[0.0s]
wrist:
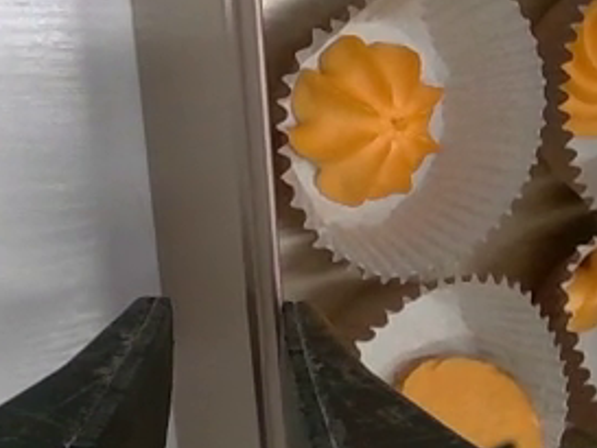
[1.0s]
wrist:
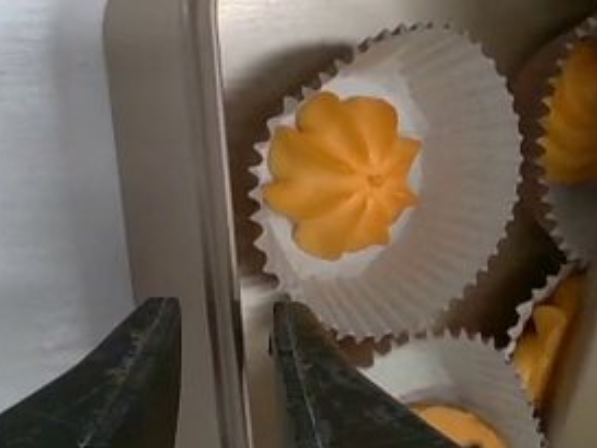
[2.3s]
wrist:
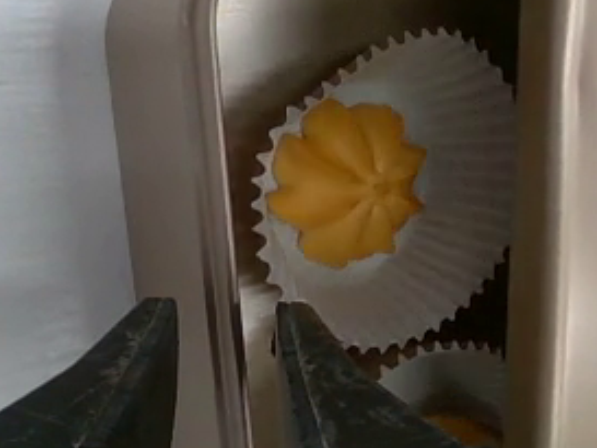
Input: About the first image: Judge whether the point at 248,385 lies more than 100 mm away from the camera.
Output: yes
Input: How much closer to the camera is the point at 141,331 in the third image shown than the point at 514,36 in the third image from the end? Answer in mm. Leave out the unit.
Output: 97
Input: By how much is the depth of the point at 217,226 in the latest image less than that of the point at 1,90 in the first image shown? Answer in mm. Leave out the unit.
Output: 30
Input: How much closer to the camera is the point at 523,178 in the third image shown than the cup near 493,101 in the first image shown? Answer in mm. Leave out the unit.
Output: 52
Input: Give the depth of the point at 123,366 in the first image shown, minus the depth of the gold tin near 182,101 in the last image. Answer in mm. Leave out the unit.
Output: -46
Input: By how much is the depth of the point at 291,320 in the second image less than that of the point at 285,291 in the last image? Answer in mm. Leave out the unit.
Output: 80
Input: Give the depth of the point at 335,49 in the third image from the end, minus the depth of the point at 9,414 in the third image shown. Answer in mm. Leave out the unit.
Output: 120
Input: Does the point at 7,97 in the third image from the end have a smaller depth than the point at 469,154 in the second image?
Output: yes
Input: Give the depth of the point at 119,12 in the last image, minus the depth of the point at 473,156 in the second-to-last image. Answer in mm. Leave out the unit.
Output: -43
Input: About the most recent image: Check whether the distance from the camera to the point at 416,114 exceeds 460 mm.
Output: no
